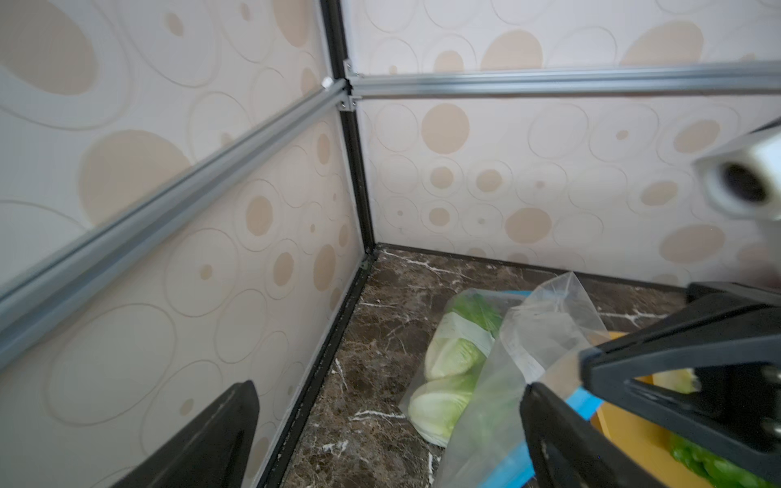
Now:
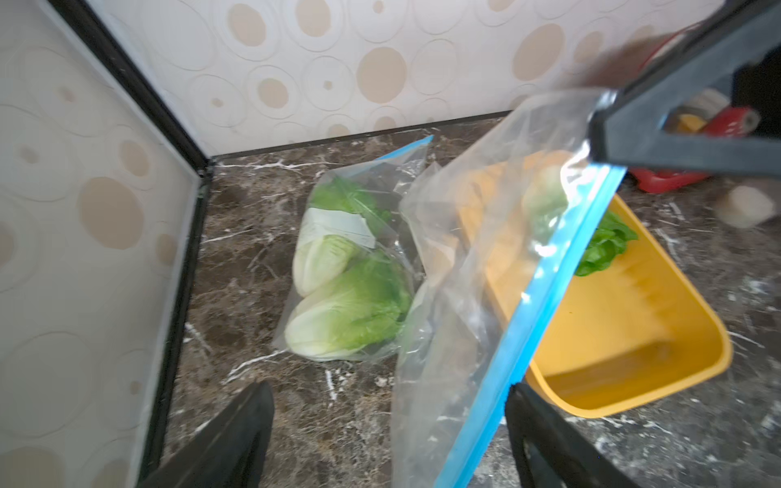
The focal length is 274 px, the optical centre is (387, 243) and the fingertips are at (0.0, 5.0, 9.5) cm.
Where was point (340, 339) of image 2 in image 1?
[453, 430]
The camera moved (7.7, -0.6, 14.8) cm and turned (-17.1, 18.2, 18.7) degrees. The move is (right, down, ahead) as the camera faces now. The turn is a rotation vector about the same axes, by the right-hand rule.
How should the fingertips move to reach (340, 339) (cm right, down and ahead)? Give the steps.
In image 1: (453, 430)
Lens distortion: small
Without the rotation = (453, 430) rotated by (17.1, -18.2, -18.7) degrees = (398, 311)
Disparity in x = 398 - 340 = 58 px
Pixels from centre = 398 - 387 = 11 px
Depth = (focal length * move right - pixels from centre * move ahead) / disparity = (274 * 7.7 - 11 * 14.8) / 58 = (2109.8 - 162.8) / 58 = 1947 / 58 = 33.6 cm
Right of the camera ≈ -5.7 cm
Down from the camera ≈ 11.1 cm
Offset = (right, down, depth) - fingertips = (-5.7, 11.1, 33.6) - (0.0, 5.0, 9.5) = (-5.7, 6.1, 24.1) cm
Between the fingers? no
